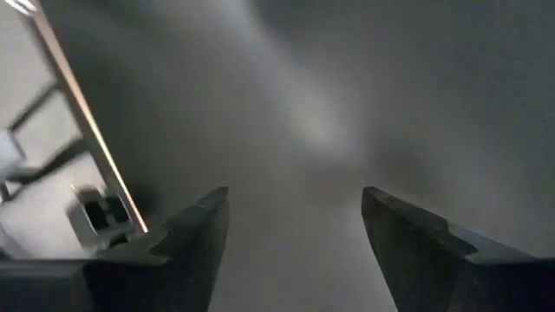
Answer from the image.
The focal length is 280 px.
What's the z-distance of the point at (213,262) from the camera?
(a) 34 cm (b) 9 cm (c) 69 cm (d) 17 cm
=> b
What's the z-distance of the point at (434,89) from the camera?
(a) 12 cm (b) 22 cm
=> b
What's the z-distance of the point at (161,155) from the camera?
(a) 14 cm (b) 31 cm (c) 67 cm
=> b
